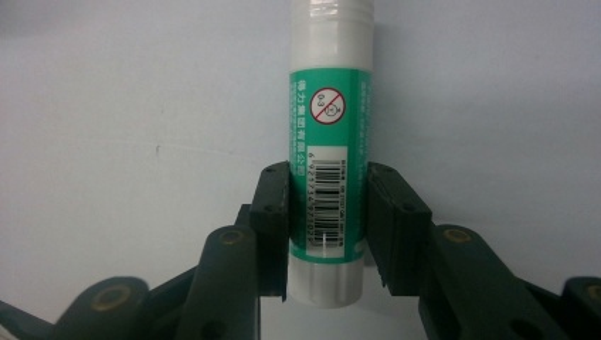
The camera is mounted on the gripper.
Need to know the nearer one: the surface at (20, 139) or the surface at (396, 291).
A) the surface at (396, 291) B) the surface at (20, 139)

A) the surface at (396, 291)

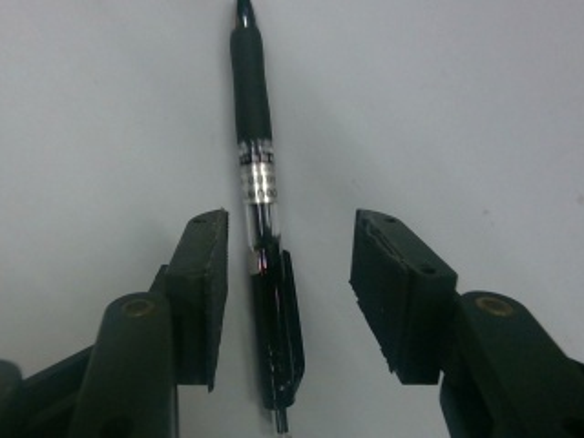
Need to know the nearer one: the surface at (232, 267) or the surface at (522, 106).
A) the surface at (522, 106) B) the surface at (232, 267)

B) the surface at (232, 267)

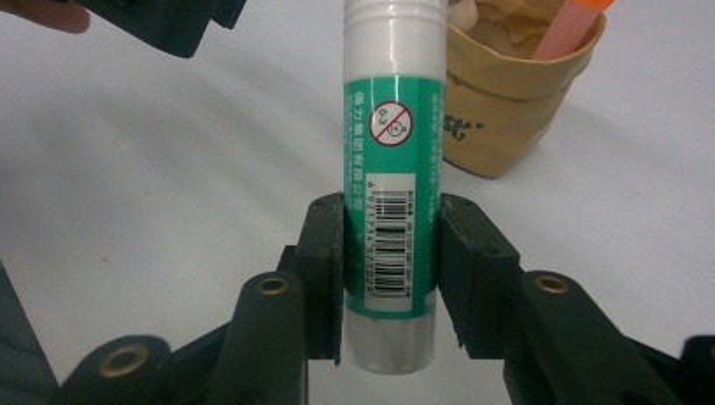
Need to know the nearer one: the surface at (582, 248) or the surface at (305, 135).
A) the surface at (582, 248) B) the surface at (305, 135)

A) the surface at (582, 248)

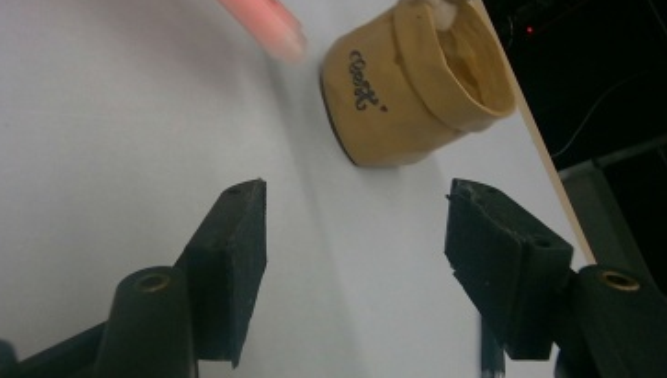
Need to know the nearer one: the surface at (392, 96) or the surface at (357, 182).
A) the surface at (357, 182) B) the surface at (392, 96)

B) the surface at (392, 96)

